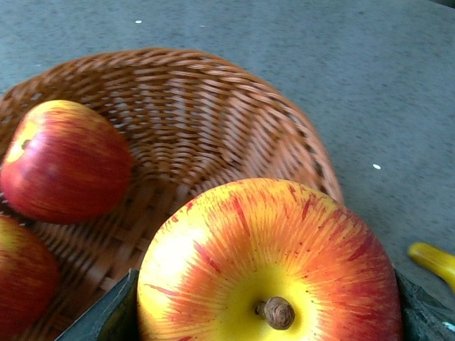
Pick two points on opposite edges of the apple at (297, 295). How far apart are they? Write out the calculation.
True size ≈ 6.1 cm
Endpoints: (138, 295), (398, 295)
Size in pixels = 398 - 138 = 260 px
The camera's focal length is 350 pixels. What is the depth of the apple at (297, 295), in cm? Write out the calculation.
Depth = focal length * true size / size in pixels = 350 * 6.1 / 260 = 8.2 cm
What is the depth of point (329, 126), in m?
0.310
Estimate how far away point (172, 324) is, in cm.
7.8
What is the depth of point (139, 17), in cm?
36.8
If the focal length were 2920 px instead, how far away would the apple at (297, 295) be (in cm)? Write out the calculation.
Depth = focal length * true size / size in pixels = 2920 * 6.1 / 260 = 68.5 cm
